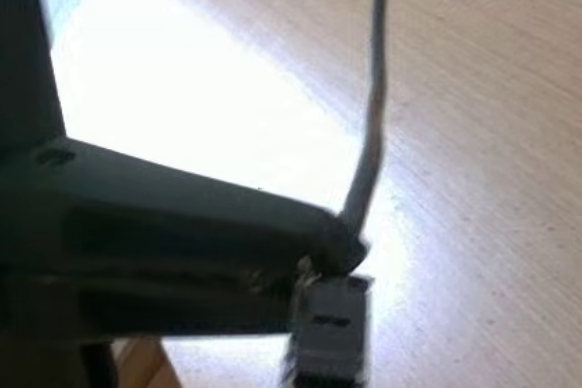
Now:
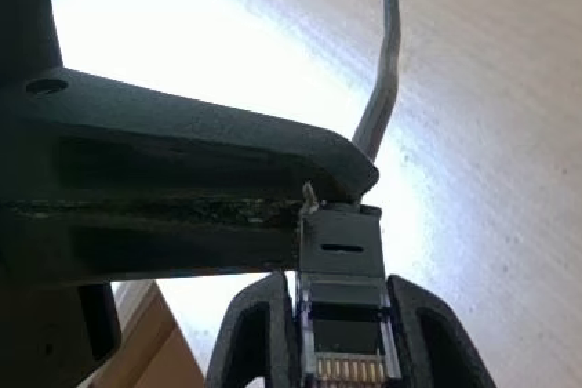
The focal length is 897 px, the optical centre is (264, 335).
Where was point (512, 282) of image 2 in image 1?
[497, 335]
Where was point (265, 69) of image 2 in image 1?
[261, 113]
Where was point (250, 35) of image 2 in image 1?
[247, 79]
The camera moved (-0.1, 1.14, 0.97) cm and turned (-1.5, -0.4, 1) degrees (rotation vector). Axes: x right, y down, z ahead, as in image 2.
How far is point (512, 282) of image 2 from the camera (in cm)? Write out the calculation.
Match in image 1: (497, 335)
Lens distortion: small
Without the rotation = (497, 335) rotated by (1.5, 0.4, -1) degrees = (504, 307)
Parallax in y = 307 − 282 = 25 px
Pixels from centre = 307 − 335 = -28 px
Depth = (focal length × move down − pixels from centre × move ahead) / parallax = (897 × 1.14 − (-28) × 0.97) / 25 = (1022.58 − (-27.16)) / 25 = 1049.74 / 25 = 42.0 cm
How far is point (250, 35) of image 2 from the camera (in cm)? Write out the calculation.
Match in image 1: (247, 79)
Lens distortion: small
Without the rotation = (247, 79) rotated by (1.5, 0.4, -1) degrees = (248, 54)
Parallax in y = 54 − 35 = 19 px
Pixels from centre = 54 − 335 = -281 px
Depth = (focal length × move down − pixels from centre × move ahead) / parallax = (897 × 1.14 − (-281) × 0.97) / 19 = (1022.58 − (-272.57)) / 19 = 1295.15 / 19 = 68.2 cm
